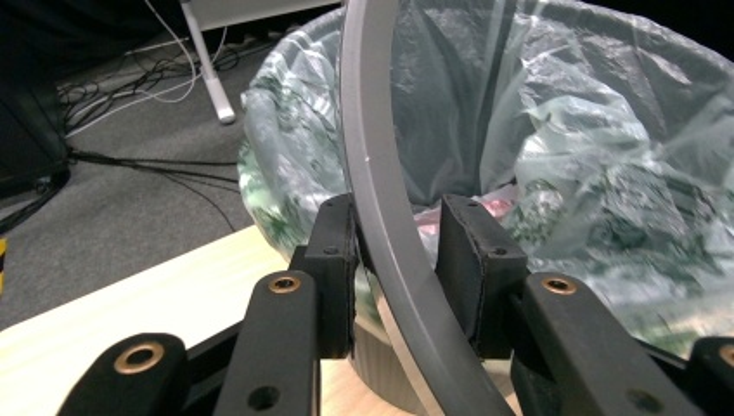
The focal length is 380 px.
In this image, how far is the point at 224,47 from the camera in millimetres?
1997

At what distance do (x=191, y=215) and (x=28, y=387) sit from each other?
0.983m

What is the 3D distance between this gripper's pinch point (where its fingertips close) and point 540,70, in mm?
205

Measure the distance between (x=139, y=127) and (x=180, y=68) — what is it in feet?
1.514

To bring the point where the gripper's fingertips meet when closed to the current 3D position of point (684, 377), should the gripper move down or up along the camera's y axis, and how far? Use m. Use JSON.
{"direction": "down", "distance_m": 0.019}

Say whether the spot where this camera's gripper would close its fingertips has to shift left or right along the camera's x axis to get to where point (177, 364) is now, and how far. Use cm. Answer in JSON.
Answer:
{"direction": "left", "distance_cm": 3.8}

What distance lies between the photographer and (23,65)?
53.18 inches

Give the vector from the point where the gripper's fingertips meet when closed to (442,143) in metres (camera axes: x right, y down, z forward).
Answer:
(0.057, -0.064, 0.215)

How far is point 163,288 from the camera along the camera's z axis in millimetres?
414

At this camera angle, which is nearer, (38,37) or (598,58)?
(598,58)

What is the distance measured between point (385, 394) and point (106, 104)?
1.925 meters

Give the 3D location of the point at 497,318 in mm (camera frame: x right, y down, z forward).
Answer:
(27, 22, 76)

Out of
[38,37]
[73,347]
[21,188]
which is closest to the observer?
[73,347]

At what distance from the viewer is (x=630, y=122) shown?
0.734 feet

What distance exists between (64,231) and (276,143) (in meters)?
1.438

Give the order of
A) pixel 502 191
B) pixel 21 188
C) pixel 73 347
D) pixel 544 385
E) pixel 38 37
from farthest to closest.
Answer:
pixel 38 37
pixel 21 188
pixel 73 347
pixel 502 191
pixel 544 385

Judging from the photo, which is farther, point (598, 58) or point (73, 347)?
point (73, 347)

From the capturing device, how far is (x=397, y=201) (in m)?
0.081

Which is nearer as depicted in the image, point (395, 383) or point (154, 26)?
point (395, 383)

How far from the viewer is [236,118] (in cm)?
161.8

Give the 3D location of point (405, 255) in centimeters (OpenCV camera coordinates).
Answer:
(0.8, 1.0, 7.9)

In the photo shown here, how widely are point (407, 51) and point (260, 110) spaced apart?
148 millimetres

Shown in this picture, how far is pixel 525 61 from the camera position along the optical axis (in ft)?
0.857

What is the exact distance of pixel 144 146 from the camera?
4.945 feet

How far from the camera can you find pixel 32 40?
155.0 cm

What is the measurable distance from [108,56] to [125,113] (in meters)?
0.332

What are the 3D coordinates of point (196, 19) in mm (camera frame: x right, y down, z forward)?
(-725, -802, 1589)
